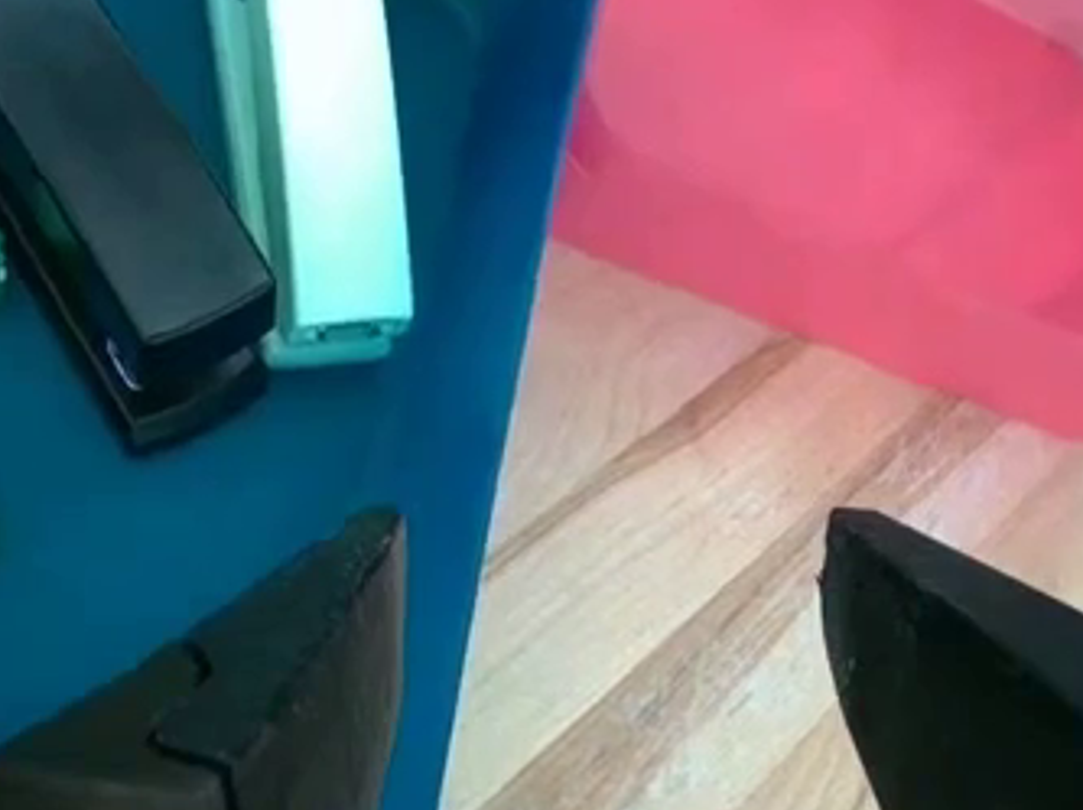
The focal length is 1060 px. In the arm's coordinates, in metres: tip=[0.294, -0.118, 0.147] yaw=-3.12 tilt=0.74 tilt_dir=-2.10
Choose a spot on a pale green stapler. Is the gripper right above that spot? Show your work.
Pale green stapler: pixel (320, 102)
Spot straight below the gripper: (264, 594)
Offset right in the image ~ -0.005 m (measured in the arm's xy plane; from this camera angle, the point appears right of the landing spot)
Offset up in the image ~ 0.104 m
Image right, in the arm's axes = (cos(yaw), sin(yaw)) = (cos(-3.12), sin(-3.12)) = (-1.000, -0.022)
Image up, in the arm's axes = (-sin(yaw), cos(yaw)) = (0.022, -1.000)
Move = offset right * image right + offset up * image up = -0.005 * (-1.000, -0.022) + 0.104 * (0.022, -1.000) = (0.007, -0.104) m
New position = tip + move = (0.294, -0.118) + (0.007, -0.104) = (0.301, -0.222) m
Length of the move = sqrt(0.007**2 + (-0.104)**2) = 0.104 m
Lined up (within 0.02 m)? 0.104 >= 0.02, so no
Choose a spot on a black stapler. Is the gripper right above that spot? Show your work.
Black stapler: pixel (34, 102)
Spot straight below the gripper: (264, 594)
Offset right in the image ~ -0.061 m
Offset up in the image ~ 0.088 m
Image right, in the arm's axes = (cos(yaw), sin(yaw)) = (cos(-3.12), sin(-3.12)) = (-1.000, -0.022)
Image up, in the arm's axes = (-sin(yaw), cos(yaw)) = (0.022, -1.000)
Move = offset right * image right + offset up * image up = -0.061 * (-1.000, -0.022) + 0.088 * (0.022, -1.000) = (0.063, -0.087) m
New position = tip + move = (0.294, -0.118) + (0.063, -0.087) = (0.357, -0.205) m
Length of the move = sqrt(0.063**2 + (-0.087)**2) = 0.107 m
Lined up (within 0.02 m)? 0.107 >= 0.02, so no
